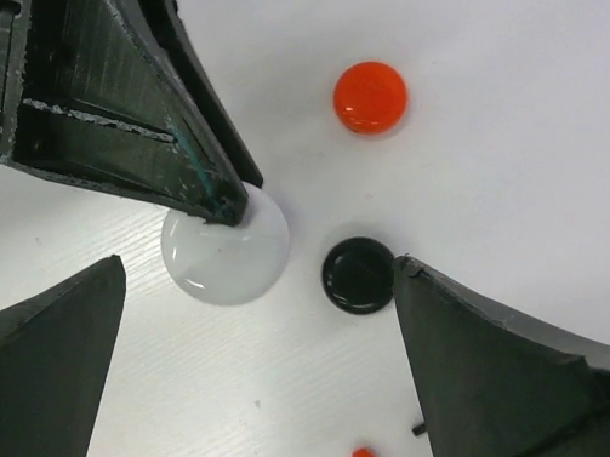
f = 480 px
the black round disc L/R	Right
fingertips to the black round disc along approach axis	0.07 metres
